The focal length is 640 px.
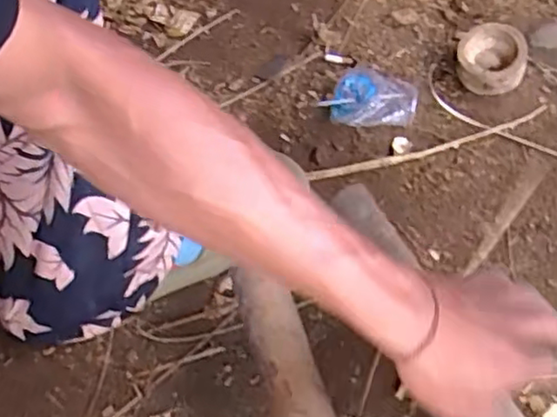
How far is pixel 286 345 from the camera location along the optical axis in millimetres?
500

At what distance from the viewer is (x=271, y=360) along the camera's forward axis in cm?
48.8

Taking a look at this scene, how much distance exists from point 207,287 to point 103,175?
271 mm

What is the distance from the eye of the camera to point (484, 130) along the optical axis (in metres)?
0.687

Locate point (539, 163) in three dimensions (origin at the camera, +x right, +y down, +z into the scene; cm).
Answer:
(27.2, -4.6, 65.3)

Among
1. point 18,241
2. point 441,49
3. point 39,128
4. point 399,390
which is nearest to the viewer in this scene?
point 39,128

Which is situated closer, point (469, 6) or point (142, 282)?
point (142, 282)

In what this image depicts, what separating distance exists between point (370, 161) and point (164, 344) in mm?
270

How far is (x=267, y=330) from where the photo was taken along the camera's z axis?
505 millimetres

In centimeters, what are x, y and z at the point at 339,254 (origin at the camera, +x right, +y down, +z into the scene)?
(3.5, 2.5, 36.3)

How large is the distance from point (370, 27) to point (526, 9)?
0.196 m

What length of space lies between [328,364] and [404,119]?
28.2cm

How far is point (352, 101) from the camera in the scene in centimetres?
67.3

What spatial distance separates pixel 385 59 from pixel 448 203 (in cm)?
20.5

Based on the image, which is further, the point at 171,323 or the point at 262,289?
the point at 171,323

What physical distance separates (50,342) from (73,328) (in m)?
0.036

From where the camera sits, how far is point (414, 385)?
0.385 meters

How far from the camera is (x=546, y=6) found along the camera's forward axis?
0.769m

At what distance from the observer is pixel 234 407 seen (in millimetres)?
551

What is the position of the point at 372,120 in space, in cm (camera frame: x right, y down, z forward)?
(10.3, -9.6, 69.0)

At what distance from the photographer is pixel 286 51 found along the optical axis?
30.14 inches

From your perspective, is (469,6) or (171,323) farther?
(469,6)

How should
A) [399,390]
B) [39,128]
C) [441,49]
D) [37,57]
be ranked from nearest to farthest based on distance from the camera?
[37,57] < [39,128] < [399,390] < [441,49]
